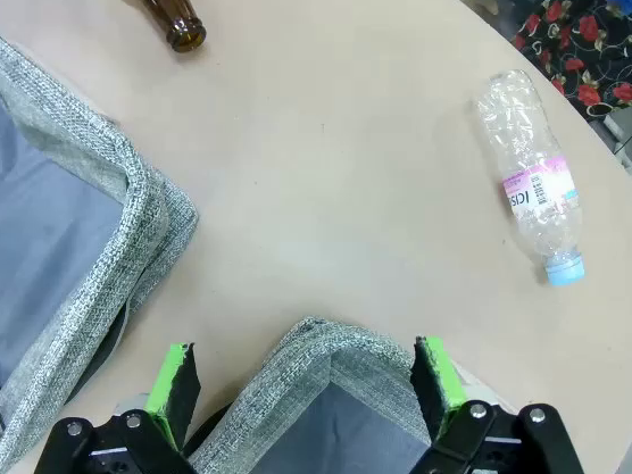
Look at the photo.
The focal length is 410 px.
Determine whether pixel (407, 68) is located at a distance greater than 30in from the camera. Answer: no
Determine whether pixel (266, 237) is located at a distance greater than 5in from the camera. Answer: yes
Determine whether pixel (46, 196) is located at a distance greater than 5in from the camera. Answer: yes
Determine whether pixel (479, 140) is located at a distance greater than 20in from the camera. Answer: no
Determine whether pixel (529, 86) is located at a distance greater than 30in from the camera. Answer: no
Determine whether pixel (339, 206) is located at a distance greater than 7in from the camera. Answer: yes
